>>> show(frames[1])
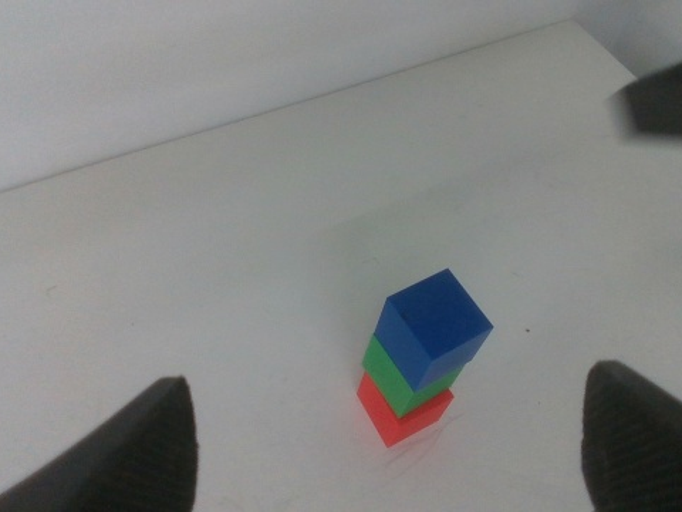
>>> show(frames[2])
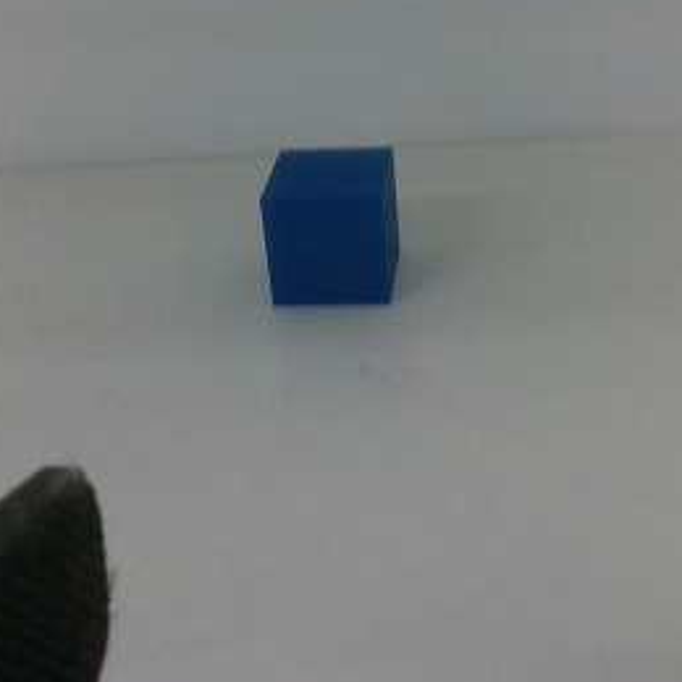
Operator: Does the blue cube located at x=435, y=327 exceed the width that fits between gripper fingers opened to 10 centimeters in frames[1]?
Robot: No
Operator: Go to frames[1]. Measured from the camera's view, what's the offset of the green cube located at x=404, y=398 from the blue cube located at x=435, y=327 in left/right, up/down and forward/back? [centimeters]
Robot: Left by 1.8 centimeters, down by 5.2 centimeters, forward by 3.8 centimeters
